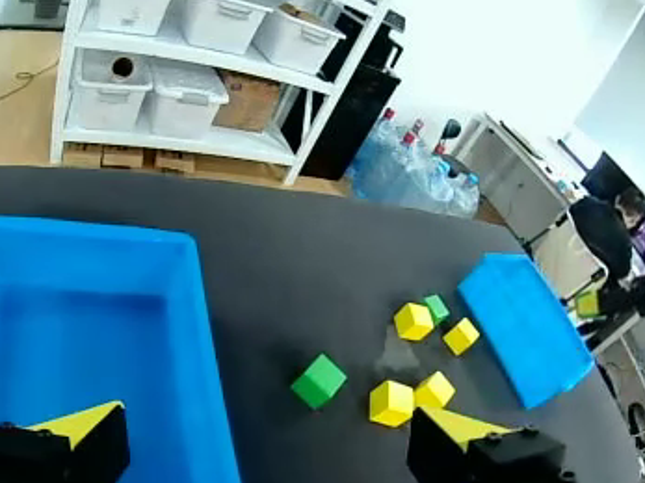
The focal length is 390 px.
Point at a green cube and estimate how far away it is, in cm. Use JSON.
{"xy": [320, 379], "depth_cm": 30.5}
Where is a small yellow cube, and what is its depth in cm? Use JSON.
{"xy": [461, 337], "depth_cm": 42.8}
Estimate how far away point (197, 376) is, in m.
0.238
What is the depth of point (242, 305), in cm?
36.2
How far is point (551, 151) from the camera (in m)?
2.564
